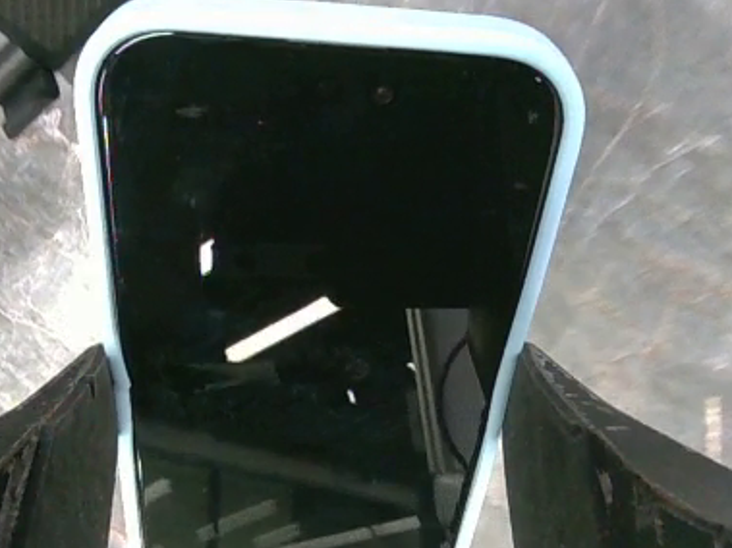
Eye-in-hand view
- Please determine whether the spot at pixel (651,352) is closer to the camera than the spot at pixel (561,537). (Y/N)
- N.
- Find the depth of the spot at pixel (284,516). Round it.
- 6 inches.
- What's the distance from my viewpoint to the spot at pixel (675,124)? Round it.
- 10 inches.
- Depth reading at the spot at pixel (342,269)? Round it.
- 5 inches.
- Depth reading at the spot at pixel (302,91)? Round it.
- 4 inches.
- What depth does the camera see the spot at pixel (350,151) at? Round it.
- 5 inches.
